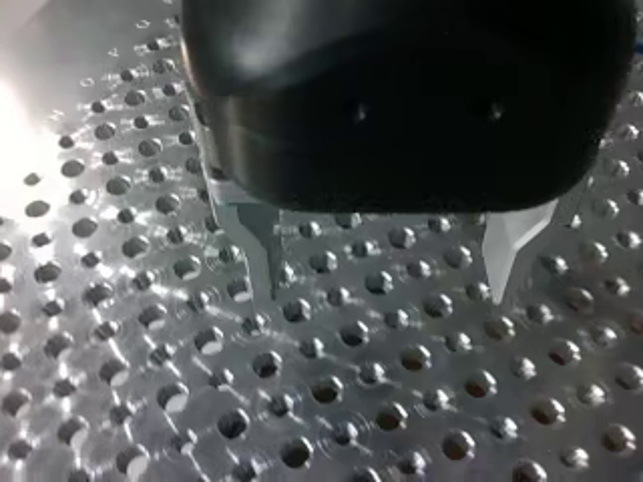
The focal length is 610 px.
How far is the surface at column 635, row 296 located from the surface at column 627, row 314, in inches?
Answer:
0.3 inches.
What depth does the camera see the surface at column 627, row 314 at, in inches?
Answer:
7.5 inches.
What's the depth to the surface at column 344, row 422, in inches?
Answer:
6.8 inches.
camera to the surface at column 300, row 416 distance pls
Report lengths in inches.
Answer:
6.9 inches.
Compute the depth of the surface at column 635, row 296 in camera coordinates. Report lengths in inches.
Answer:
7.6 inches.
